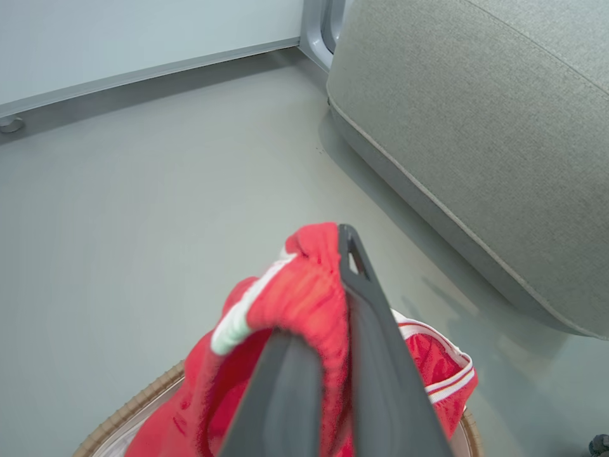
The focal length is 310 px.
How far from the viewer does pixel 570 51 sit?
0.890 ft

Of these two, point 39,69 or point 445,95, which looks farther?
point 39,69

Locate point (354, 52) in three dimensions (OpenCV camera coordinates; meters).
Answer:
(0.072, -0.254, 0.433)

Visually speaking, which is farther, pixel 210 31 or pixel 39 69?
pixel 210 31

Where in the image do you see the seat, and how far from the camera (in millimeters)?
(555, 158), 290 millimeters

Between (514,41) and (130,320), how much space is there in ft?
1.80

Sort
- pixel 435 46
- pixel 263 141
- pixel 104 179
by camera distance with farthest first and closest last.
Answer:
pixel 263 141 > pixel 104 179 > pixel 435 46

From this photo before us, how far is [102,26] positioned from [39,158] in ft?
0.76

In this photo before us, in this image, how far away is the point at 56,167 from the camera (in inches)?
20.00

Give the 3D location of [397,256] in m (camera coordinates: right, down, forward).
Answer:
(0.157, 0.046, 0.514)

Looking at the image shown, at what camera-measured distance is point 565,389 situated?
0.44 metres

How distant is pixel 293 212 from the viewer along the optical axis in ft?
1.74

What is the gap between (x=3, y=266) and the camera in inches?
16.56

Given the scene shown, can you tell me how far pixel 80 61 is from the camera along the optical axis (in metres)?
0.48

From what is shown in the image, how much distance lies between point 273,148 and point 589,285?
514 millimetres

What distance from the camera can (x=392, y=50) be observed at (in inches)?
14.88

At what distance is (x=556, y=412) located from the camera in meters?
0.42

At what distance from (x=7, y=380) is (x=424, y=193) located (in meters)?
0.57
